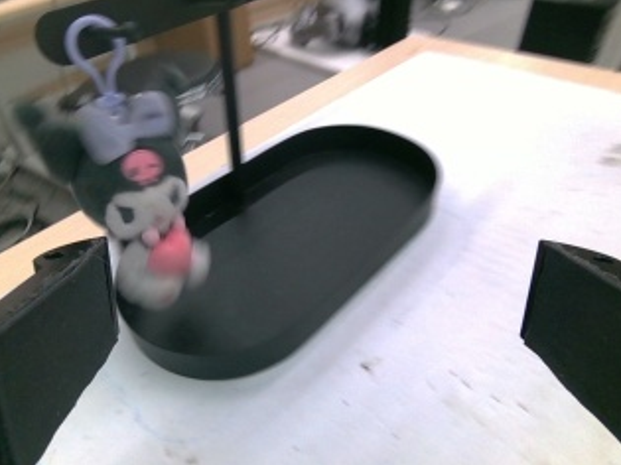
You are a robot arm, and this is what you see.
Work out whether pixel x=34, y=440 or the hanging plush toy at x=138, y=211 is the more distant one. the hanging plush toy at x=138, y=211
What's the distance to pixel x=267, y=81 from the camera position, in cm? 199.6 cm
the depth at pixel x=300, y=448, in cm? 23.2 cm
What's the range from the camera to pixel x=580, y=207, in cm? 37.8 cm
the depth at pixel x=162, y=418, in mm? 243 mm
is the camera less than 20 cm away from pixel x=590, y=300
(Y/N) Y
